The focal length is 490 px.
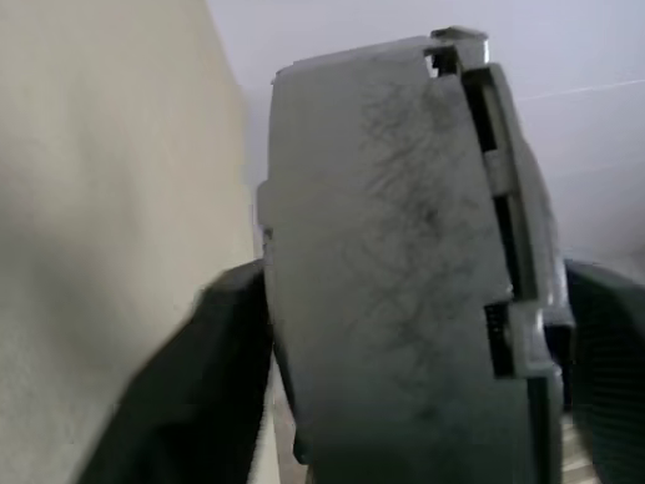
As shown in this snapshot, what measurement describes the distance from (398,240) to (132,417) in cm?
4.2

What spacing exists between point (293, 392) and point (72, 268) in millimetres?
178

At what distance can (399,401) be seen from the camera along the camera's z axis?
0.066 metres

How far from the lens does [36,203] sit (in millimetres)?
199

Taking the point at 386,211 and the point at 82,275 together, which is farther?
the point at 82,275

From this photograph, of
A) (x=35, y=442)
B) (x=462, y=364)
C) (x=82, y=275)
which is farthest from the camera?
(x=82, y=275)

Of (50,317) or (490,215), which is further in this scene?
(50,317)

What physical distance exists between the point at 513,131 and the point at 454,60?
2.2cm

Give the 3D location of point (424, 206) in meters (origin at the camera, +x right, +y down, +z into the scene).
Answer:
(0.015, -0.005, 0.071)

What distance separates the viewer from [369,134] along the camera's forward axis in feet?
0.254

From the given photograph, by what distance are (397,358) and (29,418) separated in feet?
0.516

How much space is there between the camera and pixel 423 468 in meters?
0.065

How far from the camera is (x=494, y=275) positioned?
66 millimetres

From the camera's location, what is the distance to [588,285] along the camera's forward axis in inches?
3.05

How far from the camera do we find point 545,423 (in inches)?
2.50

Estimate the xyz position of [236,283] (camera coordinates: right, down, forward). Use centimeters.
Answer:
(-1.5, 0.7, 8.7)

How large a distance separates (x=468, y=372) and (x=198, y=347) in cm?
3.8

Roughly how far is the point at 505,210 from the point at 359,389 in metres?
0.033

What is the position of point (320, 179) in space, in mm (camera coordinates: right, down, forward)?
(0, -10, 76)

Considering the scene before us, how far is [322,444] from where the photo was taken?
6.7 cm

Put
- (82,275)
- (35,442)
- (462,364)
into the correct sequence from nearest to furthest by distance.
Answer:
(462,364), (35,442), (82,275)

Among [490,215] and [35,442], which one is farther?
[35,442]

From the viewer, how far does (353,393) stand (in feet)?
0.220
